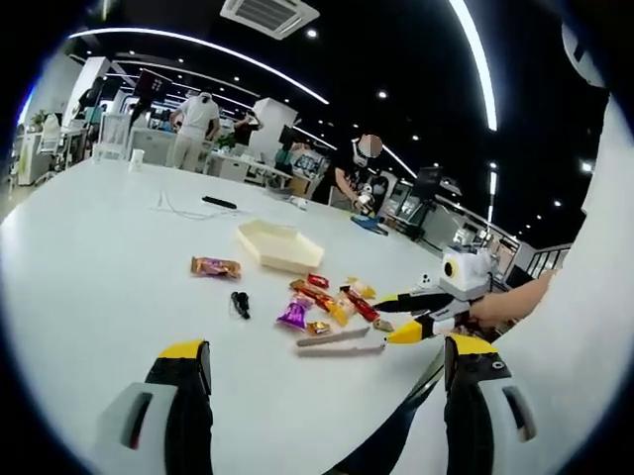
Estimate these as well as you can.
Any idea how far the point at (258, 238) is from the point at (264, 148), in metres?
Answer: 5.33 m
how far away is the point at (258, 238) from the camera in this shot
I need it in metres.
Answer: 0.48 m
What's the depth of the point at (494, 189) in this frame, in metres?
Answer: 3.43 m
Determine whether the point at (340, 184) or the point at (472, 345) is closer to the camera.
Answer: The point at (472, 345)
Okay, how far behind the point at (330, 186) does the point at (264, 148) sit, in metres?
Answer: 3.29 m
